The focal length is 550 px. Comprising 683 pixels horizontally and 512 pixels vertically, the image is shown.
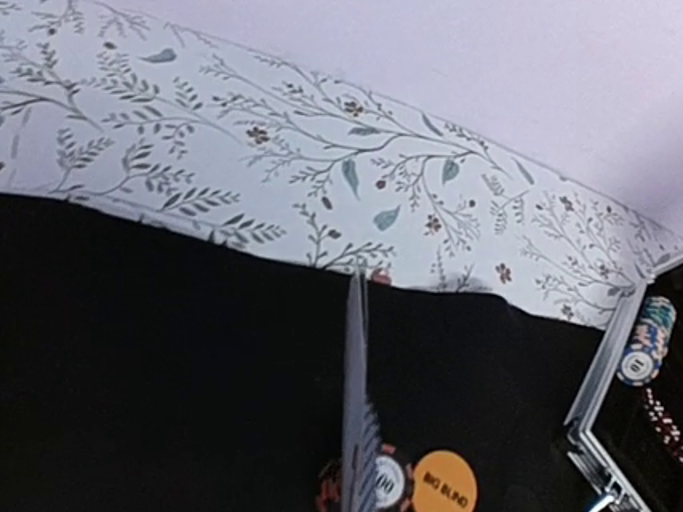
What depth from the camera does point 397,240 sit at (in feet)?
1.229

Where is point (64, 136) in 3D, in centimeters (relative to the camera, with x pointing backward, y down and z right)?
(-29.3, -7.2, -16.5)

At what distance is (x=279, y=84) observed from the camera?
15.41 inches

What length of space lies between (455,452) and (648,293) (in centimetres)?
27.0

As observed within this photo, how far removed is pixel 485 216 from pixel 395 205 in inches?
3.47

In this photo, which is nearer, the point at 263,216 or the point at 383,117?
the point at 263,216

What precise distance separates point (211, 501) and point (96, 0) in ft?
1.141

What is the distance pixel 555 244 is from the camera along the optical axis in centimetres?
46.3

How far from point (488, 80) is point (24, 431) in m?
0.409

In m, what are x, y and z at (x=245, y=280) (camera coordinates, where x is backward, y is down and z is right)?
(-0.304, 0.014, -0.054)

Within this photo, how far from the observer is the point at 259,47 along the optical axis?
0.395 metres

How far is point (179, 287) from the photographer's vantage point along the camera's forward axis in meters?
0.283

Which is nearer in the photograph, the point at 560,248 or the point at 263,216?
the point at 263,216

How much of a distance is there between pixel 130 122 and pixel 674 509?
1.690 feet

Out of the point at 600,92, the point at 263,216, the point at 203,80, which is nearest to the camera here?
the point at 263,216

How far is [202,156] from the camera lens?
1.089 ft

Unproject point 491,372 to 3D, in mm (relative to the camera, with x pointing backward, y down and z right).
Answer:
(-350, 77, 101)

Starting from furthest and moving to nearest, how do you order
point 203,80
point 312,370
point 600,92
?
point 600,92 → point 203,80 → point 312,370

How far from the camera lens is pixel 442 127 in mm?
459

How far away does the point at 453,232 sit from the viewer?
1.331 feet

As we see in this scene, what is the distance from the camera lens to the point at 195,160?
0.328 metres

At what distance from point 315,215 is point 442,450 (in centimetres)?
16.8

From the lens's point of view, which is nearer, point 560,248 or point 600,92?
point 600,92
